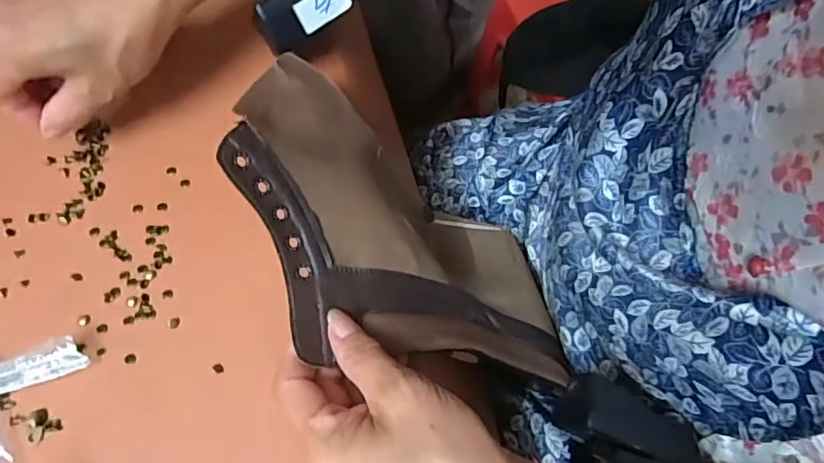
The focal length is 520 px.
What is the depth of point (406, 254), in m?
0.297
